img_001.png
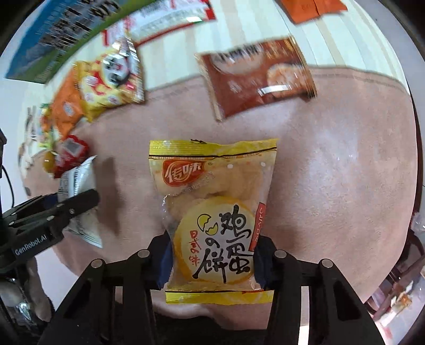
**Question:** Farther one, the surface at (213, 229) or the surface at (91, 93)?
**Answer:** surface at (91, 93)

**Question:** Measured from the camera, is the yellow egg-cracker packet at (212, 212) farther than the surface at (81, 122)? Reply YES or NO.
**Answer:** NO

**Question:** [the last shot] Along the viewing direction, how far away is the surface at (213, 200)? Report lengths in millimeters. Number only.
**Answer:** 93

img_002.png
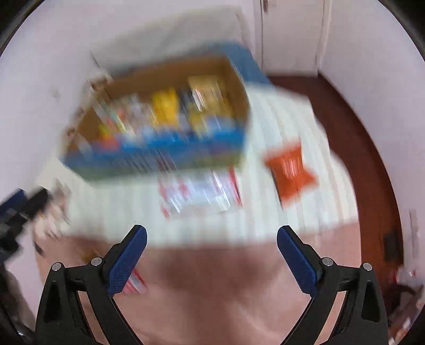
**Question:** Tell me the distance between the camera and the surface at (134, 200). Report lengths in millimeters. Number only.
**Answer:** 296

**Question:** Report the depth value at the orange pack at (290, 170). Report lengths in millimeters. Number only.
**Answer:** 276

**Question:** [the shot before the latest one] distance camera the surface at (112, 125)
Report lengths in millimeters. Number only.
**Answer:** 153

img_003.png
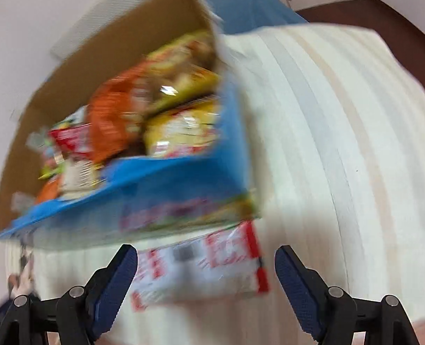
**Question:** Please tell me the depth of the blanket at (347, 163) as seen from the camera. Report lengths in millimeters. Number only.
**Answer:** 162

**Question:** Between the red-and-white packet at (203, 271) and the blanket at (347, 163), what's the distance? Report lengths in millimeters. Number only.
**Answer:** 161

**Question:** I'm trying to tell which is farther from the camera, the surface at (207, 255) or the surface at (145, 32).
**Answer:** surface at (145, 32)

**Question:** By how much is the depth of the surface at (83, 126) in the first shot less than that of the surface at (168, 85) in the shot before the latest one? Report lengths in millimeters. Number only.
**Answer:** 200

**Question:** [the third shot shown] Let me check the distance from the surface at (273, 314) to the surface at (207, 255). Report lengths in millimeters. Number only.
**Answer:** 80

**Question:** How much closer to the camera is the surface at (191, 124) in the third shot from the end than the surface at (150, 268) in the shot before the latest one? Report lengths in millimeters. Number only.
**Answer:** 123

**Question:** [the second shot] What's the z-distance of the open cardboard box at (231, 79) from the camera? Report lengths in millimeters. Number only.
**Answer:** 310

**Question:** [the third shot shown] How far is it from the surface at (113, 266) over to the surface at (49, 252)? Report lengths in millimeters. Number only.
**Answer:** 307

